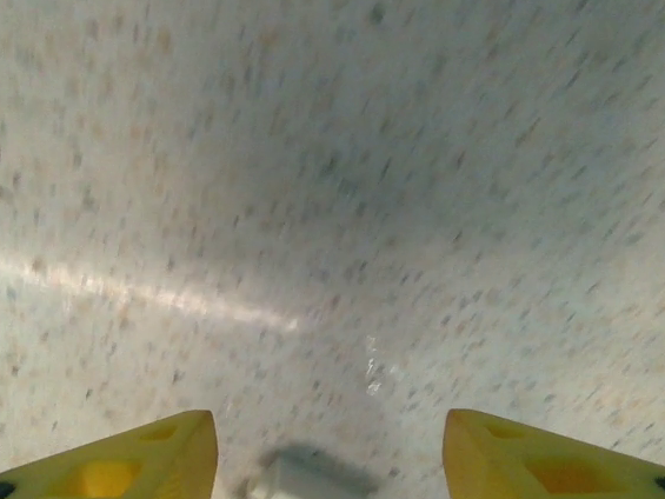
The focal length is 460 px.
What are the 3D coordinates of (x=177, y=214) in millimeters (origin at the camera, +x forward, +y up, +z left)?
(123, 9, 42)

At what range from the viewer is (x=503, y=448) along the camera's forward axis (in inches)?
2.81

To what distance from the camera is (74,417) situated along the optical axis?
142 millimetres

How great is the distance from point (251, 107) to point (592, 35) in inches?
3.46

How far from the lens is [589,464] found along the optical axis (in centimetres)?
6.9

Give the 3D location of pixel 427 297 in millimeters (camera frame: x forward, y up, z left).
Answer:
(139, -14, -29)

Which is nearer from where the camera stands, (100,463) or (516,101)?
(100,463)

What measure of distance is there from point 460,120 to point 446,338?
65mm

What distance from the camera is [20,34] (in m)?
0.106

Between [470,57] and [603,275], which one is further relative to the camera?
[603,275]

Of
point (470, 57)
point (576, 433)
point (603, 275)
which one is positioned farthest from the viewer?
point (576, 433)

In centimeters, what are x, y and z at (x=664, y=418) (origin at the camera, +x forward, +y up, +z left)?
(16.4, -6.0, -11.9)

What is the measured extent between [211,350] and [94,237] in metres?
0.046

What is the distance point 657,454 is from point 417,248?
12.8cm

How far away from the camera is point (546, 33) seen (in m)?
0.117

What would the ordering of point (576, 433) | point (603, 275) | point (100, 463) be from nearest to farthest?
point (100, 463) → point (603, 275) → point (576, 433)

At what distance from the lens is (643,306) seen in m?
0.147

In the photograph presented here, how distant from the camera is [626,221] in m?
0.136

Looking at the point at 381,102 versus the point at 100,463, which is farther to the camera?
the point at 381,102

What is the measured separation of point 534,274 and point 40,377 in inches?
6.02

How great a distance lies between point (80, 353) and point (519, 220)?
0.135 meters

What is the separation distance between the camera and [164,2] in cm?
10.7

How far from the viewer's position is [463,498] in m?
0.082
